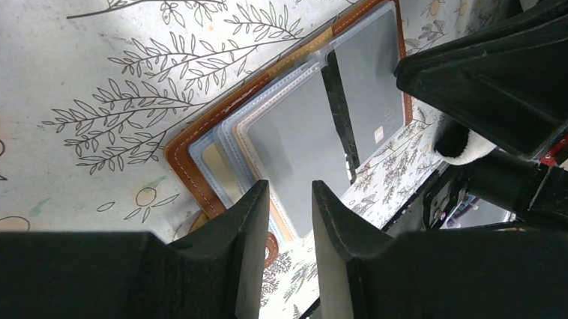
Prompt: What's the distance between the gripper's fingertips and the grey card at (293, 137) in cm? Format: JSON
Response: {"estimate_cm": 2.6}

